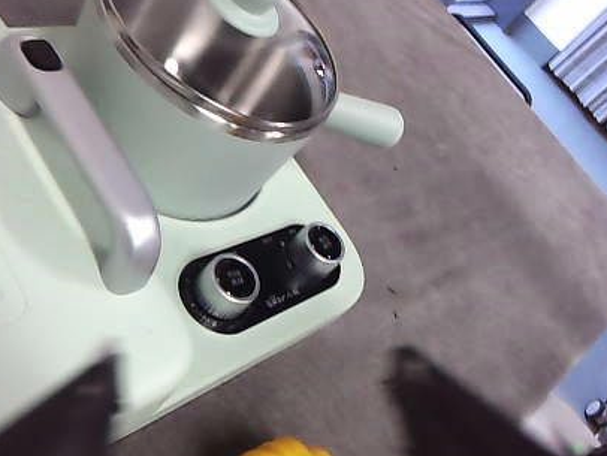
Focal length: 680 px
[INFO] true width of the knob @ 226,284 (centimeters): 4
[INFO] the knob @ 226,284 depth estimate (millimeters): 375
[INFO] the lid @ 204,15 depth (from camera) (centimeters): 37
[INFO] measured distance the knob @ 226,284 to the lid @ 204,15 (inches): 6
